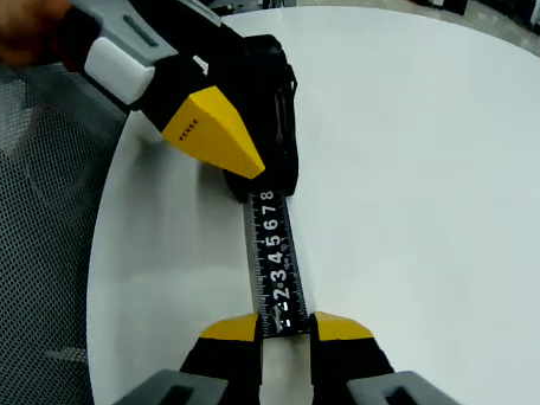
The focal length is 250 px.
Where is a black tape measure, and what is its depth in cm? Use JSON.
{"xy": [282, 312], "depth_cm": 11.6}
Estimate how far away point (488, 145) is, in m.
0.188
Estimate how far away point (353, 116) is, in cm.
20.5
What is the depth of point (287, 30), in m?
0.316
